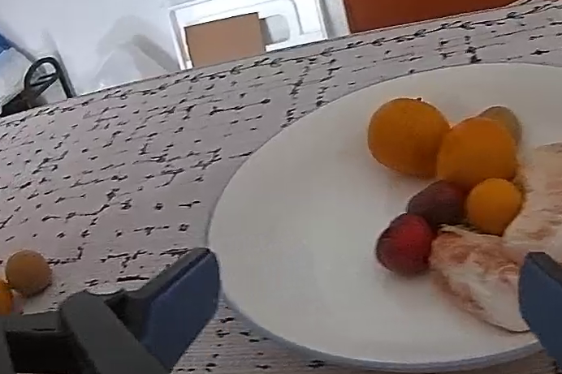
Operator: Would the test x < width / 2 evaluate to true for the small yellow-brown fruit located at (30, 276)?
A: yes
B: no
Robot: A
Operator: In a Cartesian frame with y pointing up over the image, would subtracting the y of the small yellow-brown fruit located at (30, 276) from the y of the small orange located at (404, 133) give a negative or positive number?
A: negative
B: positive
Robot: B
